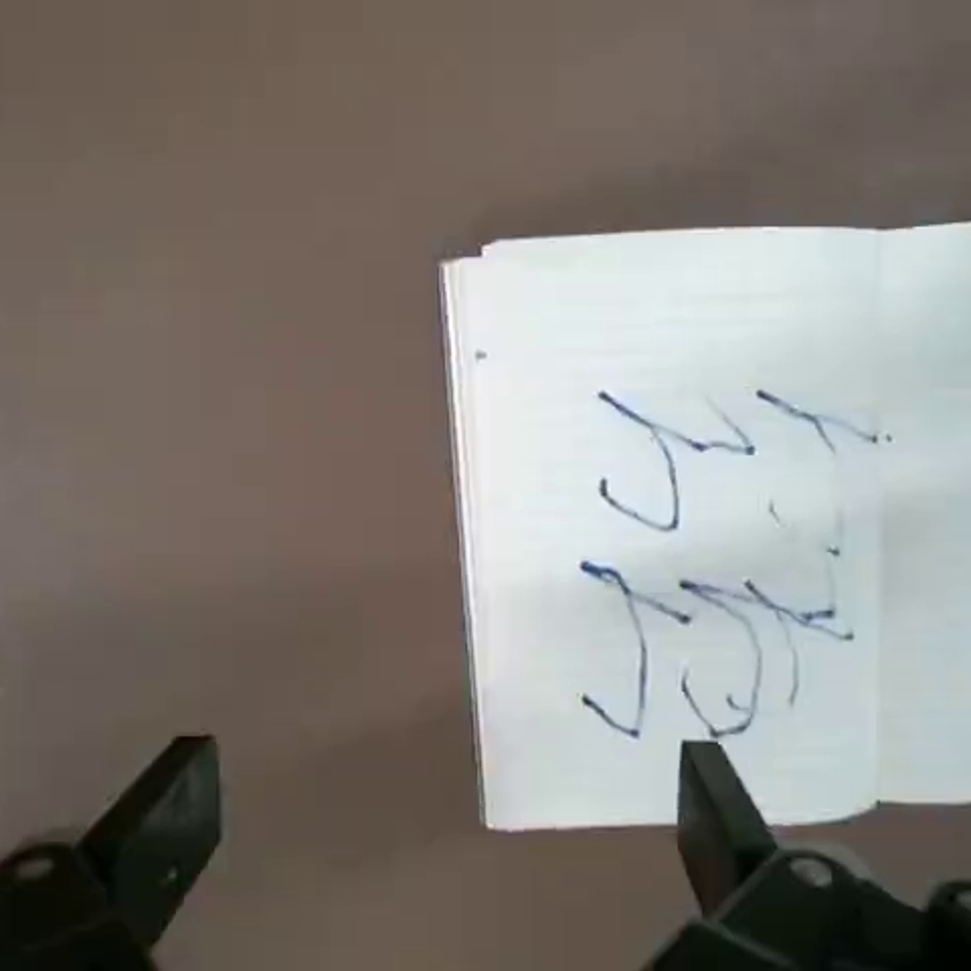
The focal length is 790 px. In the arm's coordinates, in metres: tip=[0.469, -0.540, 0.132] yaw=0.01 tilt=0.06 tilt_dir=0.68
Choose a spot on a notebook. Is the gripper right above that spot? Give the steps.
Notebook: pixel (800, 506)
Going straight down, the gripper lands at: (461, 603)
Offset right in the picture ≈ 0.119 m
Offset up in the picture ≈ 0.036 m
Picture right, in the arm's axes = (cos(yaw), sin(yaw)) = (cos(0.01), sin(0.01)) = (1.000, 0.010)
Picture up, in the arm's axes = (-sin(yaw), cos(yaw)) = (-0.010, 1.000)
Move = offset right · picture right + offset up · picture up = 0.119 · (1.000, 0.010) + 0.036 · (-0.010, 1.000) = (0.119, 0.037) m
Target = tip + move = (0.469, -0.540) + (0.119, 0.037) = (0.588, -0.503) m
Distance to move = √(0.119² + 0.037²) = 0.125 m
Lined up (within 0.02 m)? 0.125 ≥ 0.02, so no
